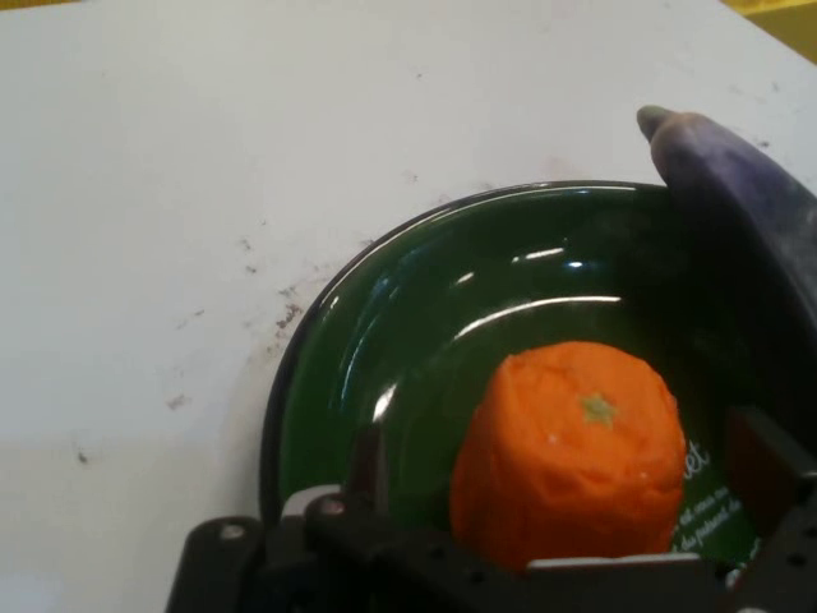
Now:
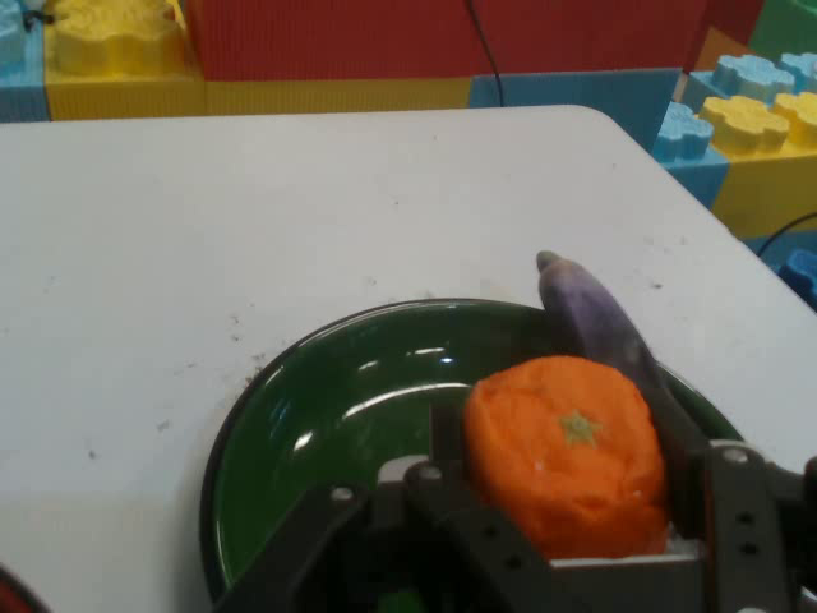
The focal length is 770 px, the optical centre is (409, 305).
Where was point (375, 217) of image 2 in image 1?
[397, 96]
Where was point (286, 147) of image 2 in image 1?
[265, 21]
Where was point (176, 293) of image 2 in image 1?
[161, 218]
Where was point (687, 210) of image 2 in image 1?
[769, 50]
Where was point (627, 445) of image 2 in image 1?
moved
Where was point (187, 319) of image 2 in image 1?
[182, 252]
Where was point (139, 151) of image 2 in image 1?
[79, 43]
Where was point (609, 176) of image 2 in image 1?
[667, 19]
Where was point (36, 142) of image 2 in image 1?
out of view
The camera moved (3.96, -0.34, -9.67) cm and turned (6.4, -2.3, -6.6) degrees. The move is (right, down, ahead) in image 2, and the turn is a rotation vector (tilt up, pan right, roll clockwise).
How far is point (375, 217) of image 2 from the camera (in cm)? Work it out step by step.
Match in image 1: (397, 96)
Lens distortion: small
With the camera's turn undone = (397, 96) rotated by (-6.4, 2.3, 6.6) degrees = (446, 187)
Shift in x = 446 - 375 = 71 px
Pixels from centre = 446 - 409 = 37 px
Depth = (focal length × move right - pixels from centre × move ahead) / shift = (770 × 3.96 - 37 × (-9.67)) / 71 = (3049.2 - (-357.79)) / 71 = 3406.99 / 71 = 48.0 cm
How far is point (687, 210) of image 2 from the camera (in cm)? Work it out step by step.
Match in image 1: (769, 50)
Lens distortion: small
With the camera's turn undone = (769, 50) rotated by (-6.4, 2.3, 6.6) degrees = (819, 182)
Shift in x = 819 - 687 = 132 px
Pixels from centre = 819 - 409 = 410 px
Depth = (focal length × move right - pixels from centre × move ahead) / shift = (770 × 3.96 - 410 × (-9.67)) / 132 = (3049.2 - (-3964.7)) / 132 = 7013.9 / 132 = 53.1 cm
